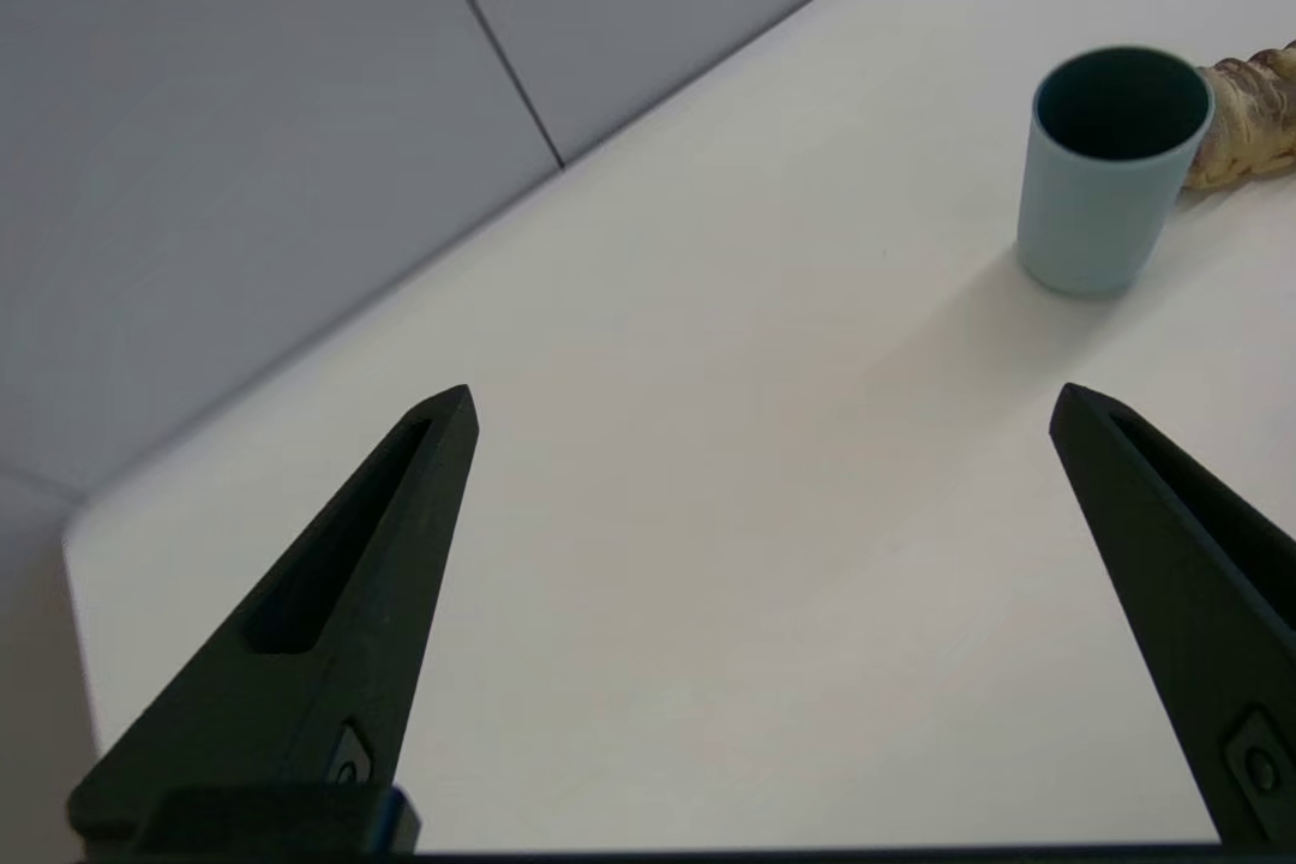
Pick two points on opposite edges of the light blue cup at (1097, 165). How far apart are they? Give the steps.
True size ≈ 7.3 cm
Endpoints: (1030, 135), (1175, 200)
Apparent size = √((1175 − 1030)² + (200 − 135)²) = 159 px
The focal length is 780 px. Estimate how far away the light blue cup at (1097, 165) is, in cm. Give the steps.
Depth = focal length × true size / apparent size = 780 × 7.3 / 159 = 35.8 cm
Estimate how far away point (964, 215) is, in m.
0.455
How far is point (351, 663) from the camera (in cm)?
7.5
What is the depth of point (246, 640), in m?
0.074
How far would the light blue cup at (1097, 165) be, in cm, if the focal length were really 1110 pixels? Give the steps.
Depth = focal length × true size / apparent size = 1110 × 7.3 / 159 = 51.0 cm
